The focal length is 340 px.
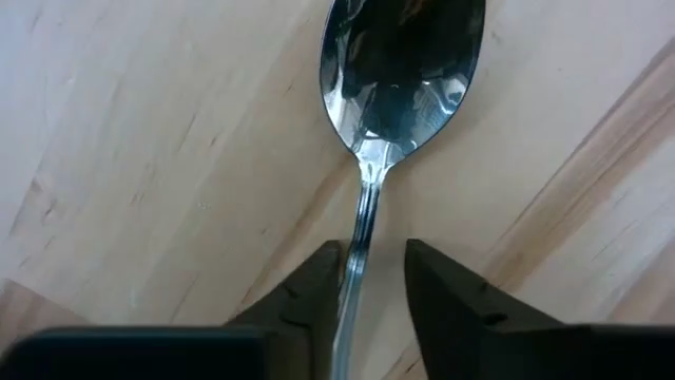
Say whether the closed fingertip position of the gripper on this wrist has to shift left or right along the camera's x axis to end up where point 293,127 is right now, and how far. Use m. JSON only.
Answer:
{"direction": "left", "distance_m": 0.023}

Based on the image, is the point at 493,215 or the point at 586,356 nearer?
the point at 586,356

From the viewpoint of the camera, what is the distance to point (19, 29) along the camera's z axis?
9.1 centimetres

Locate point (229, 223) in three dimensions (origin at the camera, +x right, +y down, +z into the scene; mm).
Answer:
(-34, 9, 105)

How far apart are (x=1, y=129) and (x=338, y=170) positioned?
98 mm

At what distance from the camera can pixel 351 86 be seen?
0.086 metres

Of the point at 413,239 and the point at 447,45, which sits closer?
the point at 447,45

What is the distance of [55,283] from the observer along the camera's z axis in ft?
0.363

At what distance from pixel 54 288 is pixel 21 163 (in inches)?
1.65

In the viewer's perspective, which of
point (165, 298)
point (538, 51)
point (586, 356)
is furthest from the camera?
point (165, 298)

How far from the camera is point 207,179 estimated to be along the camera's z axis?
3.99 inches

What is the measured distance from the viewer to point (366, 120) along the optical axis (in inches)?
3.45

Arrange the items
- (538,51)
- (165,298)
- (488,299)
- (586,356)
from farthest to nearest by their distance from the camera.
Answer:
(165,298) > (538,51) > (488,299) > (586,356)

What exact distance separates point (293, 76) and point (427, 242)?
63 millimetres

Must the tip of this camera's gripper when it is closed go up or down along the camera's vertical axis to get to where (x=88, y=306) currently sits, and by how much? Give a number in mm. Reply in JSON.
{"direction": "down", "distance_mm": 19}

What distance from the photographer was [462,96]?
3.39 inches

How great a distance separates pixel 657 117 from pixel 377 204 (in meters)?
0.083

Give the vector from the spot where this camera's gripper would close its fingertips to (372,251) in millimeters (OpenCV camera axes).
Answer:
(0, -1, -4)

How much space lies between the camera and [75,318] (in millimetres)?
114

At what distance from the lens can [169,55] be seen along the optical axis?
0.092m

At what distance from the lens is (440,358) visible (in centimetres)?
7.6

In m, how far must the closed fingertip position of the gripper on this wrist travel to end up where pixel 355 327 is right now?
0.026

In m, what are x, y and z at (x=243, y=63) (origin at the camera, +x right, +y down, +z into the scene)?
(-0.027, -0.036, 0.093)

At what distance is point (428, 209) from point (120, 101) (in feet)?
0.309

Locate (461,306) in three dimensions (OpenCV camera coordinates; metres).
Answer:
(0.023, 0.021, 0.065)

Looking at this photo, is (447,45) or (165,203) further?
(165,203)

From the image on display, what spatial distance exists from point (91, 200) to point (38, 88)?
0.034 meters
